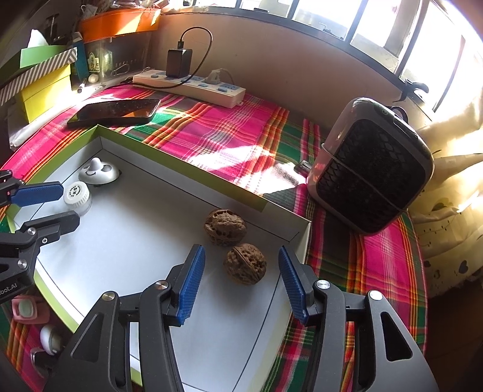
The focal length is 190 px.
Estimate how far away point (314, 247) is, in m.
0.165
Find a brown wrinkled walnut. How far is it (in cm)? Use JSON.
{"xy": [245, 263], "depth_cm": 11.4}
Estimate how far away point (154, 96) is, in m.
0.288
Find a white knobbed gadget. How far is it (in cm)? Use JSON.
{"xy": [99, 173], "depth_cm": 12.9}
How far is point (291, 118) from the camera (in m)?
0.349
